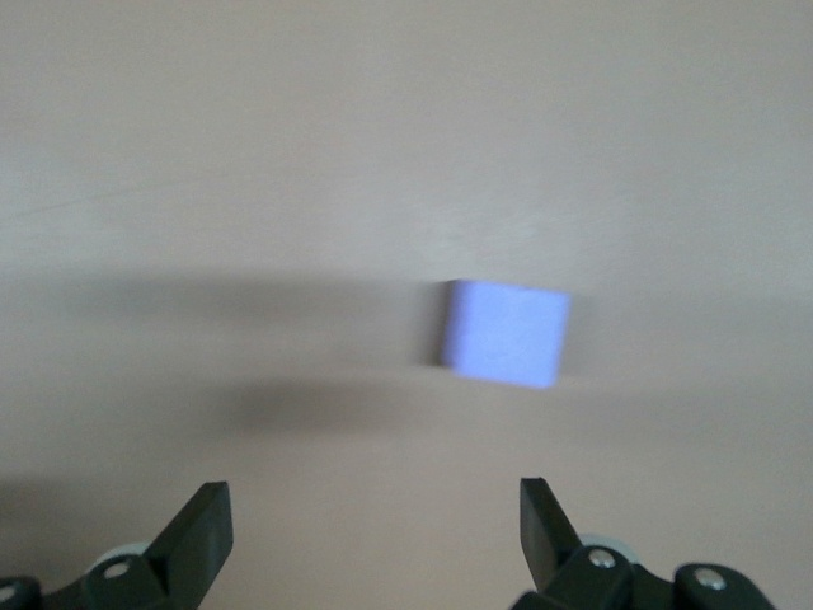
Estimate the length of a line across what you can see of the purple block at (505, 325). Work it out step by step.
True size ≈ 5.8 cm
Edge pixels: (497, 380), (512, 284)
Size in pixels = √((512 − 497)² + (380 − 284)²) = 97 px
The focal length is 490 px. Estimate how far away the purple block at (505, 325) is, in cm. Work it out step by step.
Distance = focal length × true size ÷ size in pixels = 490 × 5.8 ÷ 97 = 29.3 cm
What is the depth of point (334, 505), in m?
0.353
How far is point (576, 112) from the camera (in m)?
0.345
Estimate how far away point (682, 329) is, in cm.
36.2
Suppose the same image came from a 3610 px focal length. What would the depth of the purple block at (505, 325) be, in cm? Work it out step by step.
Distance = focal length × true size ÷ size in pixels = 3610 × 5.8 ÷ 97 = 215.9 cm
